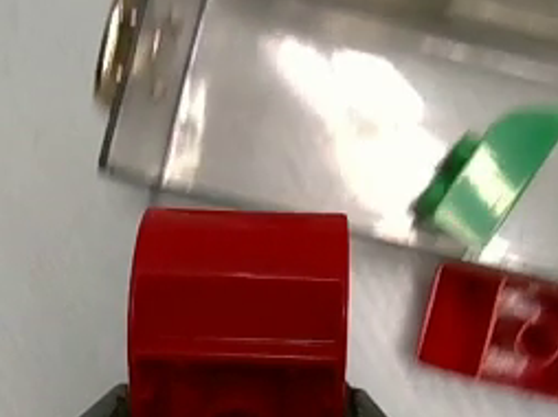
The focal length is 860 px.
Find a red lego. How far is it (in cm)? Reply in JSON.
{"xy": [238, 398], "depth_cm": 12.7}
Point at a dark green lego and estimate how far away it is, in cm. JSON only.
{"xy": [499, 172], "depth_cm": 25.3}
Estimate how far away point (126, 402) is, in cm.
13.5
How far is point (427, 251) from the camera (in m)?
0.28
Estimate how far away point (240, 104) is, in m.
0.29
